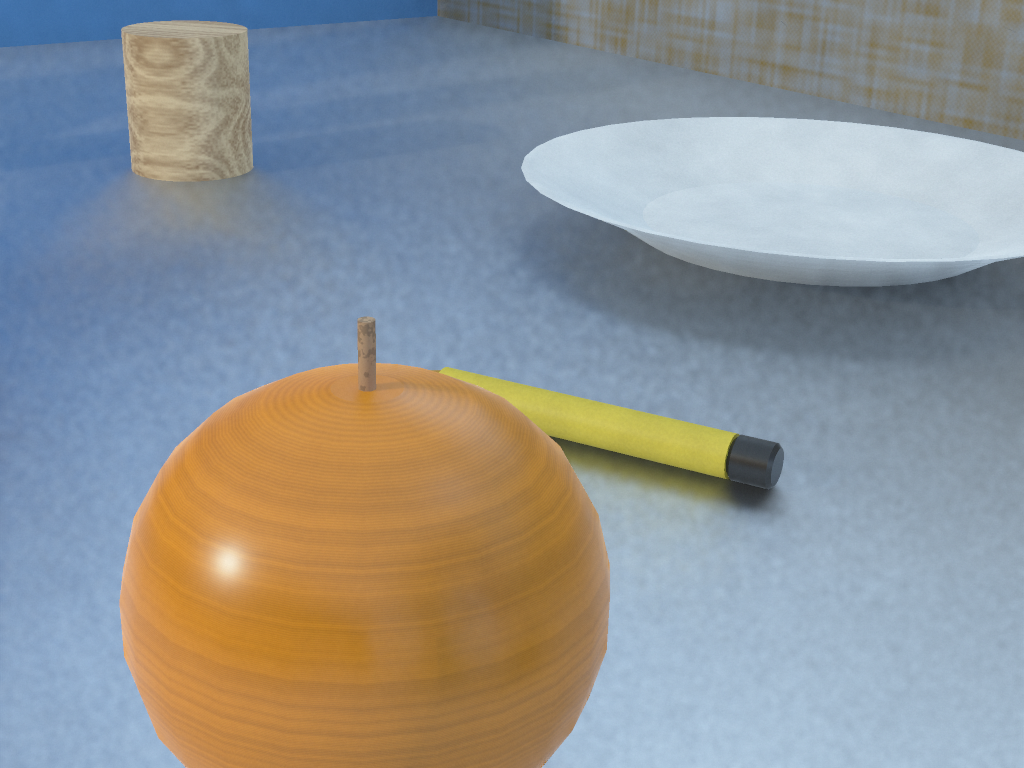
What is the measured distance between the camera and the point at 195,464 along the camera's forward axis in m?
0.190

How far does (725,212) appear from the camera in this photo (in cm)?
52.9

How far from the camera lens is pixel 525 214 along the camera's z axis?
0.534 m

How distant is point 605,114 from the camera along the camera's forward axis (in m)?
0.719

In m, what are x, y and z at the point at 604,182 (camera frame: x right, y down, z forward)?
(0.036, -0.078, 0.540)

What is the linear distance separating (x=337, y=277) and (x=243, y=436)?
10.67 inches

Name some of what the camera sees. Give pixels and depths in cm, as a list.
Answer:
- plate [795,196]: 55.5 cm
- pen [640,432]: 32.7 cm

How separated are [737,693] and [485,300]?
215 mm

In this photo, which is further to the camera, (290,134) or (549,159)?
(290,134)

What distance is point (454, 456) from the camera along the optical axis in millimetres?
185

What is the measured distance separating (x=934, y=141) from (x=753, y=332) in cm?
21.3

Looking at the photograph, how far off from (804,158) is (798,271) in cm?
15.5

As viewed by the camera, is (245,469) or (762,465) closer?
(245,469)

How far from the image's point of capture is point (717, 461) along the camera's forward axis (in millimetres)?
319

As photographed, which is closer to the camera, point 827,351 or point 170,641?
point 170,641

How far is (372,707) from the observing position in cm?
17.4

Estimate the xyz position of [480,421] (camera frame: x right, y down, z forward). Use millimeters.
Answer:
(-4, 5, 194)

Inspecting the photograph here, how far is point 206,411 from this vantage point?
352mm
